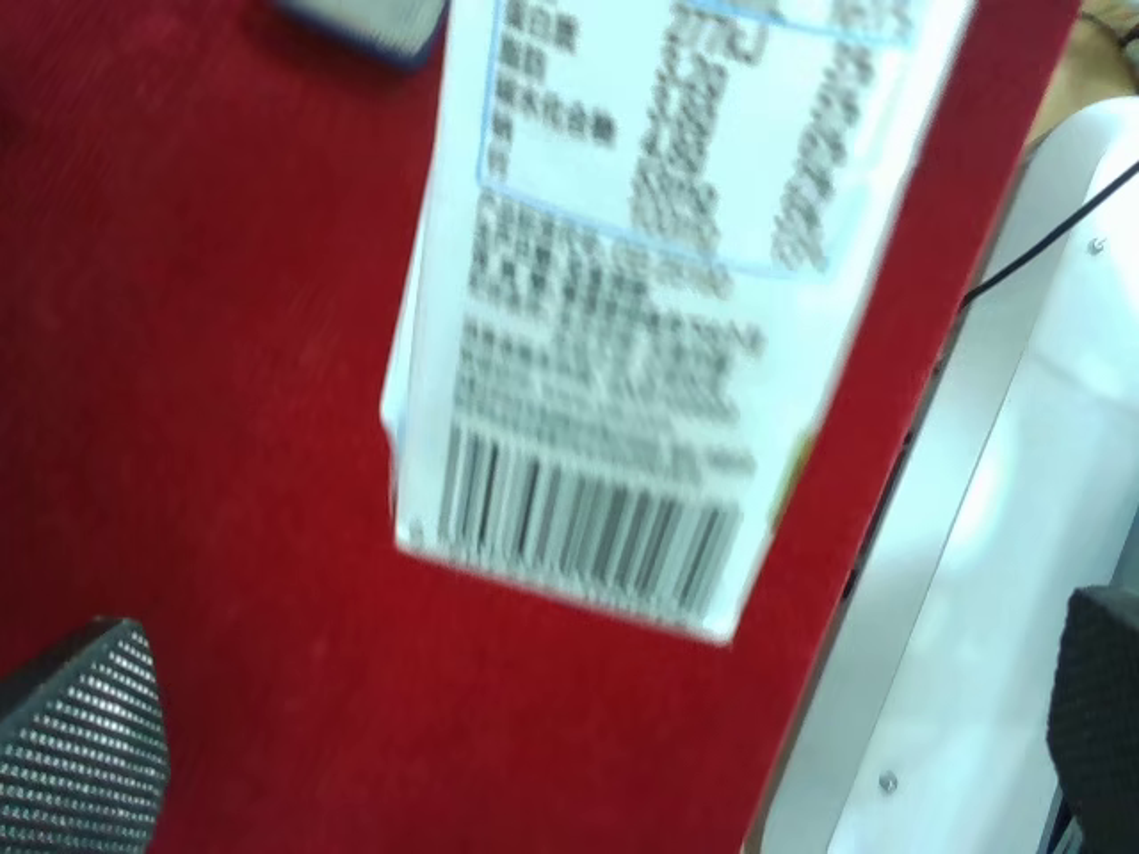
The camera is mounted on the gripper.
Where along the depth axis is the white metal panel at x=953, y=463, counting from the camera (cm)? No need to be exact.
58

